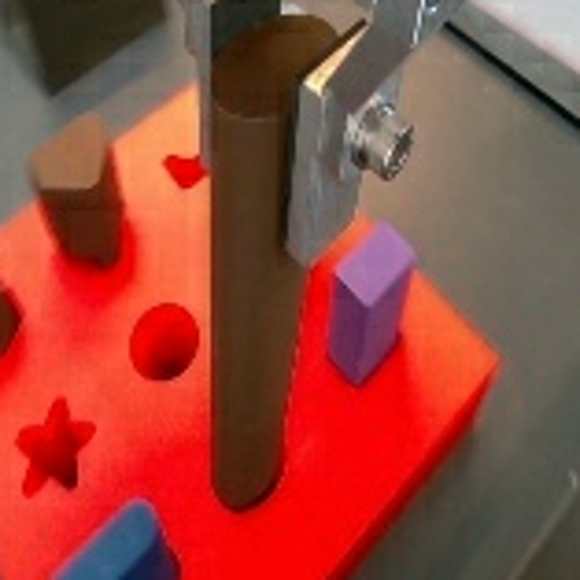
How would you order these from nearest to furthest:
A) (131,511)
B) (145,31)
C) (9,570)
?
(131,511) < (9,570) < (145,31)

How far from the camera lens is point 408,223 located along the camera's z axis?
0.398 meters

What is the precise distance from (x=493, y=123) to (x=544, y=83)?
0.049 meters

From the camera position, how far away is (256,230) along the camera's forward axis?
13.9 cm

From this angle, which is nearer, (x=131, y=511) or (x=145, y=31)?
(x=131, y=511)

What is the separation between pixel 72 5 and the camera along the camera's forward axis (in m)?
0.428

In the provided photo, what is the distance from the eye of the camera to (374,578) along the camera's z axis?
29.2 centimetres

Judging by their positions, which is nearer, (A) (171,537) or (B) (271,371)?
(B) (271,371)

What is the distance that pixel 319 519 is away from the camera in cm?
25.6

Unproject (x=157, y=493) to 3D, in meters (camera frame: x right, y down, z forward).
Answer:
(-0.061, 0.069, 0.258)

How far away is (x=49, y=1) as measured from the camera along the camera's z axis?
41.4cm

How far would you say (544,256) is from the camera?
388 mm

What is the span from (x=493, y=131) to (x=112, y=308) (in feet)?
0.968

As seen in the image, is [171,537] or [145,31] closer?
[171,537]

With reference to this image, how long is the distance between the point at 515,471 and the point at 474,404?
0.042 meters

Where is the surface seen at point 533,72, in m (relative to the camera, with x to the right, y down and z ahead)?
(0.185, -0.124, 0.459)

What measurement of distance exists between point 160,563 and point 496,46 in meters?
0.402

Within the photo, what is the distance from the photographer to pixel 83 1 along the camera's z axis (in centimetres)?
43.4

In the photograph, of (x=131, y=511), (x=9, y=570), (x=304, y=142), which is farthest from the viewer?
(x=9, y=570)

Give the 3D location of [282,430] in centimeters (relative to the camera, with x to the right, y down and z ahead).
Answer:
(-0.3, 4.0, 22.0)

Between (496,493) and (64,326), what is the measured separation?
23.8cm

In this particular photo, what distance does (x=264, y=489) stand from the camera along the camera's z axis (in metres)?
0.245

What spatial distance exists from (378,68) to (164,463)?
0.635 feet
